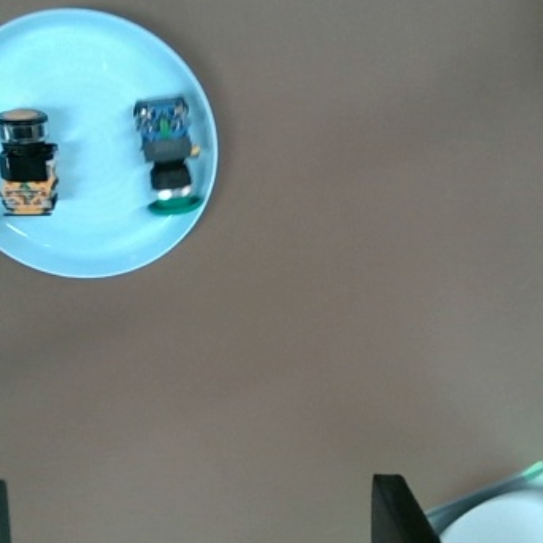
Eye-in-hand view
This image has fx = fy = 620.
In gripper-forward terms, how far away is the plate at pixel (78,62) from the tips? Report lengths in cm. Just the number.
26.1

Which side of the fingers is the plate on, and how far over? Report lengths in cm. Just the number. Positive means right.
-9.4

Find the gripper-frame vertical offset from the pointing axis to the plate. Report lengths in cm. Just the number. Count up as positive.
17.1

